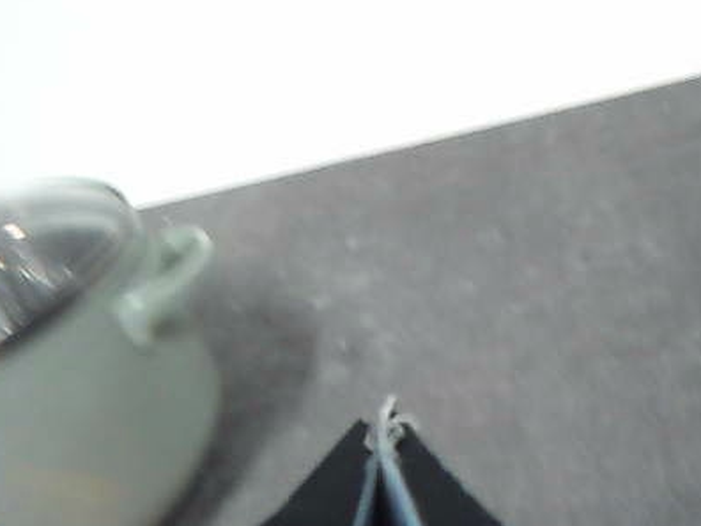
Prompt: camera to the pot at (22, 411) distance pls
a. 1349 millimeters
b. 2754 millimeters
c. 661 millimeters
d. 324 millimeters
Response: d.

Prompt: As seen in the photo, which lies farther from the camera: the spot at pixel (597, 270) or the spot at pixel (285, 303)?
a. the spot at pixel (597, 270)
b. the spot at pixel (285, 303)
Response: b.

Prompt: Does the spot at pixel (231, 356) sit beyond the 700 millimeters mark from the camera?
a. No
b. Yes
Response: a.

